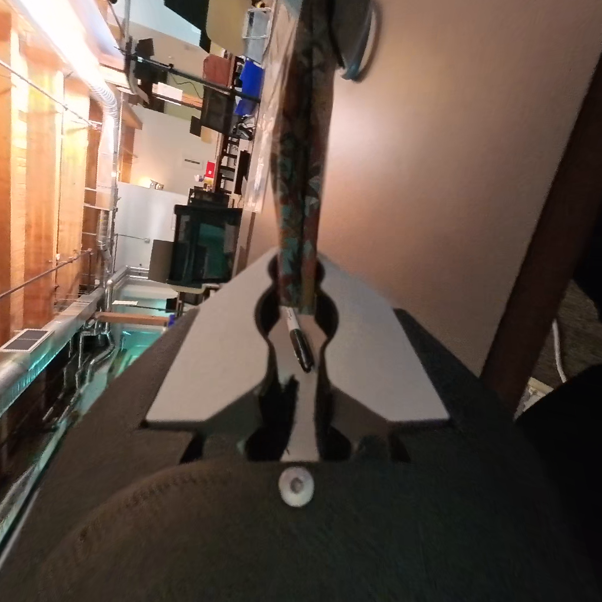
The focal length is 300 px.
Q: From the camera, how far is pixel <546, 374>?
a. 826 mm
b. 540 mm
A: a. 826 mm
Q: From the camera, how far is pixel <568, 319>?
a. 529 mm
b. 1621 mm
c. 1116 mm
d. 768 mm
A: d. 768 mm
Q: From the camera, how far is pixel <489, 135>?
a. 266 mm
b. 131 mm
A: b. 131 mm
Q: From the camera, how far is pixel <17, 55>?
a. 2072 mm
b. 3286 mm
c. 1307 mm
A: b. 3286 mm
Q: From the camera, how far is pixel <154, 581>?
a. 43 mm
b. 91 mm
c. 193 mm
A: a. 43 mm
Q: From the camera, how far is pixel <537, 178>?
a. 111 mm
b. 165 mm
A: a. 111 mm
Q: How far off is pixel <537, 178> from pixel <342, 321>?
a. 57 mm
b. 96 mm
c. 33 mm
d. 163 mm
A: b. 96 mm
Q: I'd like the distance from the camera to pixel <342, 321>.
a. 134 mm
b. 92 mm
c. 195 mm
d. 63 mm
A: b. 92 mm
